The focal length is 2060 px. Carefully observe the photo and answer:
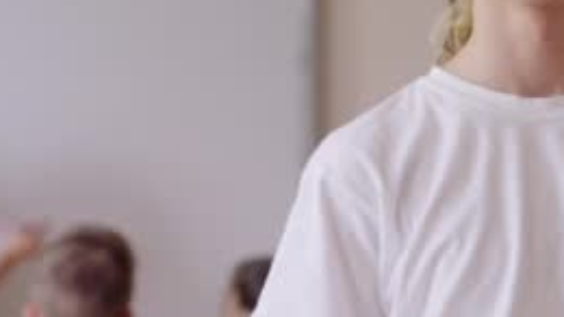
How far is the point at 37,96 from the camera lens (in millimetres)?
6107

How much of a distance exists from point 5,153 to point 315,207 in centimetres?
456

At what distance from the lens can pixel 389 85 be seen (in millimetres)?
6676

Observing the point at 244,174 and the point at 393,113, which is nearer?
the point at 393,113

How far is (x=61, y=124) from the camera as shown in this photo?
6.15 metres

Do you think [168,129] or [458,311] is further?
[168,129]

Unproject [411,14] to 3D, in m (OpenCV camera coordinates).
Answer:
(0.42, -0.47, 6.71)

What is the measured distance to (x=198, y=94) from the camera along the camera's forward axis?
6340mm

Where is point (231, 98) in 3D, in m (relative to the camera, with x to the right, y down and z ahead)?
(-0.16, -0.19, 6.39)

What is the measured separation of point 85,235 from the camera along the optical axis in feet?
11.4

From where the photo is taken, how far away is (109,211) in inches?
245

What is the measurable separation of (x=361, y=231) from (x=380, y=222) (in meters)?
0.02

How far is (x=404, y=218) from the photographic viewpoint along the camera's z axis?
1566 mm

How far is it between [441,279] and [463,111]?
0.13 meters

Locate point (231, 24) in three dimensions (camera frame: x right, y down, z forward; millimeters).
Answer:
(-158, -414, 6386)

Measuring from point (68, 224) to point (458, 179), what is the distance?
4.68 metres

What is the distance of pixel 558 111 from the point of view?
5.22 feet

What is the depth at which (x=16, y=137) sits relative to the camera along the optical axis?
239 inches

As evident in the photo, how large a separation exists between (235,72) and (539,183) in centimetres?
485

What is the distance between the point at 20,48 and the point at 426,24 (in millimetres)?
1406

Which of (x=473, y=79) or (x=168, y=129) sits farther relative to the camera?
(x=168, y=129)
